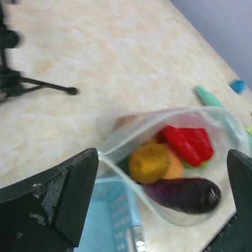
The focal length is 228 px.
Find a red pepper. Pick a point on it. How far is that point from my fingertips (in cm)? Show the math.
Where the fingertips would meet: pixel (160, 155), depth ≈ 14.9 cm
Red pepper: pixel (189, 141), depth ≈ 36.0 cm
Forward = object depth - fingertip depth = 36.0 - 14.9 = 21.1 cm
Right of the fingertips ≈ 4.5 cm
Down from the fingertips ≈ 0.6 cm
Straight-line distance = √(forward² + right² + down²) = √(21.1² + 4.5² + 0.6²) = 21.6 cm
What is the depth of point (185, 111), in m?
0.34
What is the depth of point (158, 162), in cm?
31.7
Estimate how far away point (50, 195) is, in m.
0.09
